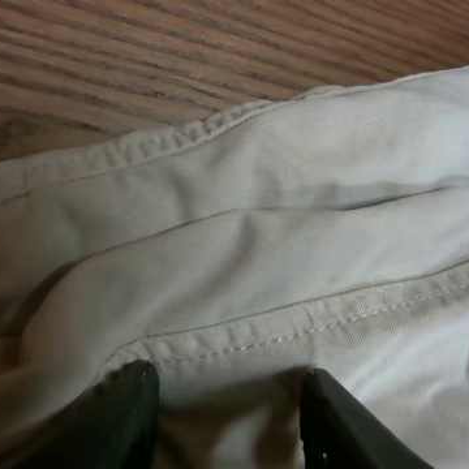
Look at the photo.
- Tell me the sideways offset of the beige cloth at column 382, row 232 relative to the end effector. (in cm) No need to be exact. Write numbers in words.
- Four centimetres right
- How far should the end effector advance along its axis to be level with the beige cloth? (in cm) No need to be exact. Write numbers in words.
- Four centimetres
